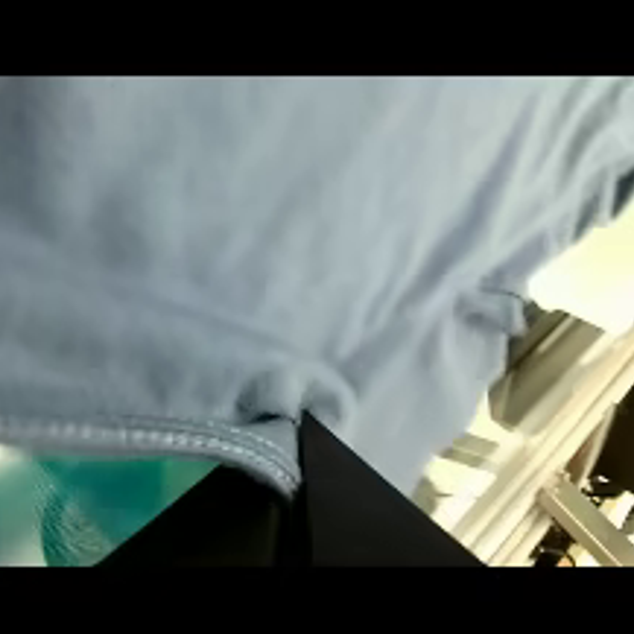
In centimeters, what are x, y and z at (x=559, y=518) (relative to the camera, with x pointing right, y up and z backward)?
(19.7, -16.4, -57.5)

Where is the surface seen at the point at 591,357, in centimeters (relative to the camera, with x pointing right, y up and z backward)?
(24.0, -3.6, -62.2)

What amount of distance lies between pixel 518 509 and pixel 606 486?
17.5 cm

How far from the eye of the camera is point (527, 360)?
1.723 ft

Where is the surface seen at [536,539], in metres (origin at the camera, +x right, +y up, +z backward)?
(0.202, -0.205, -0.650)

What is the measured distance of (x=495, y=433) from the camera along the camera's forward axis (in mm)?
527

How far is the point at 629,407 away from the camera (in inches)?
26.48

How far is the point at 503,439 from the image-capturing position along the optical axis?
54.6 cm

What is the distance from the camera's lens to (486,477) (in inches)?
21.69

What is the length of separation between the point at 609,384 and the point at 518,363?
0.638 ft

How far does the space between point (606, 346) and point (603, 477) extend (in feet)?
0.496

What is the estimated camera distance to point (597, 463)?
70.3cm

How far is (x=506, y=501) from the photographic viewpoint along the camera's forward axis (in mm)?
563

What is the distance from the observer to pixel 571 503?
0.572m

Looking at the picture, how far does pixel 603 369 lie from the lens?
0.664 meters
